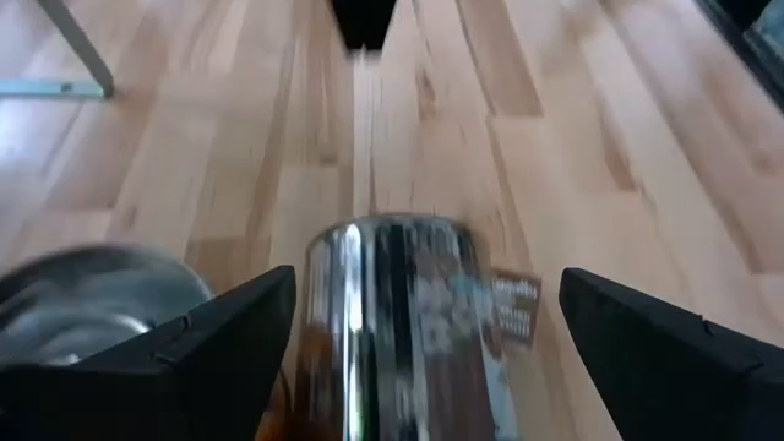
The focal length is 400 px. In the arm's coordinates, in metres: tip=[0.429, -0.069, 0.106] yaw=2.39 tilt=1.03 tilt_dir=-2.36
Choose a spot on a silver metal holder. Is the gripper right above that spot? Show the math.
Silver metal holder: at (55, 85)
Spot straight below the gripper: (428, 306)
Gap right in the image ≈ -0.236 m
Gap up in the image ≈ 0.187 m
Image right, in the arm's axes = (cos(yaw), sin(yaw)) = (cos(2.39), sin(2.39)) = (-0.731, 0.683)
Image up, in the arm's axes = (-sin(yaw), cos(yaw)) = (-0.683, -0.731)
Move = gap right × image right + gap up × image up = -0.236 × (-0.731, 0.683) + 0.187 × (-0.683, -0.731) = (0.045, -0.298) m
Target = tip + move = (0.429, -0.069) + (0.045, -0.298) = (0.474, -0.367) m
Distance to move = √(0.045² + (-0.298)²) = 0.301 m
Lined up (within 0.02 m)? 0.301 ≥ 0.02, so no
